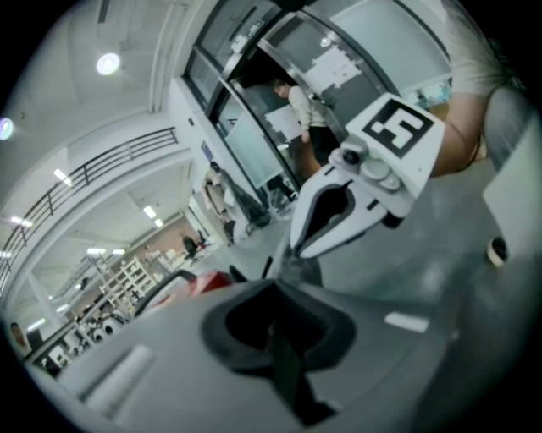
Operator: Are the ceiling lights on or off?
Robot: They are on.
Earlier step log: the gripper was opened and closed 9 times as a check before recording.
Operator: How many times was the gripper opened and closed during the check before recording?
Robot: It was opened and closed 9 times.
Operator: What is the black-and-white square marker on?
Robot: The marker is on the white hand-held gripper near the person's arm.
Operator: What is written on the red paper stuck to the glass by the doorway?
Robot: The paper on the glass is white, not red.
Operator: Give the depth of the spot at pixel x=200, y=136 relative to the camera. Report lengths in cm.
Robot: 224 cm
